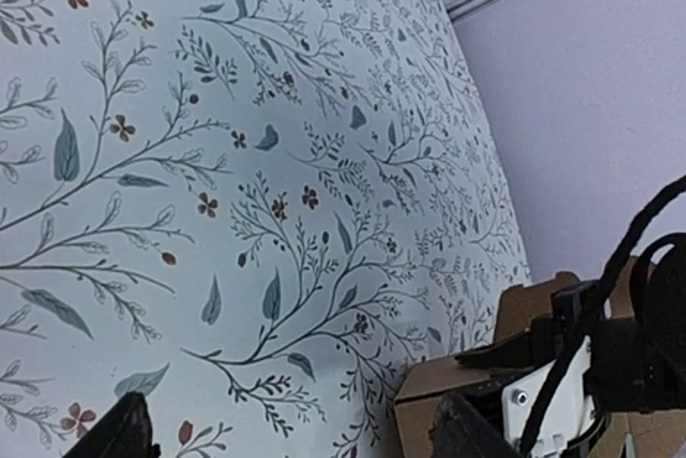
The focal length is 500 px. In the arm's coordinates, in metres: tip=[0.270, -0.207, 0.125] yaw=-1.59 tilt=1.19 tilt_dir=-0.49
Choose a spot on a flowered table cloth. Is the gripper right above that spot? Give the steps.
Flowered table cloth: pixel (160, 144)
Going straight down, the gripper lands at: (52, 407)
Gap right in the image ~ 0.034 m
Gap up in the image ~ 0.138 m
Image right, in the arm's axes = (cos(yaw), sin(yaw)) = (cos(-1.59), sin(-1.59)) = (-0.019, -1.000)
Image up, in the arm's axes = (-sin(yaw), cos(yaw)) = (1.000, -0.019)
Move = gap right * image right + gap up * image up = 0.034 * (-0.019, -1.000) + 0.138 * (1.000, -0.019) = (0.137, -0.037) m
Goal = tip + move = (0.270, -0.207) + (0.137, -0.037) = (0.407, -0.244) m
Length of the move = sqrt(0.137**2 + (-0.037)**2) = 0.142 m
Lined up (within 0.02 m)? 0.142 >= 0.02, so no
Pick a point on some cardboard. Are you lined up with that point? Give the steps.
Cardboard: pixel (439, 376)
Going straight down, the gripper lands at: (52, 407)
Gap right in the image ~ 0.231 m
Gap up in the image ~ 0.031 m
Image right, in the arm's axes = (cos(yaw), sin(yaw)) = (cos(-1.59), sin(-1.59)) = (-0.019, -1.000)
Image up, in the arm's axes = (-sin(yaw), cos(yaw)) = (1.000, -0.019)
Move = gap right * image right + gap up * image up = 0.231 * (-0.019, -1.000) + 0.031 * (1.000, -0.019) = (0.027, -0.232) m
Goal = tip + move = (0.270, -0.207) + (0.027, -0.232) = (0.297, -0.439) m
Length of the move = sqrt(0.027**2 + (-0.232)**2) = 0.234 m
Lined up (within 0.02 m)? 0.234 >= 0.02, so no
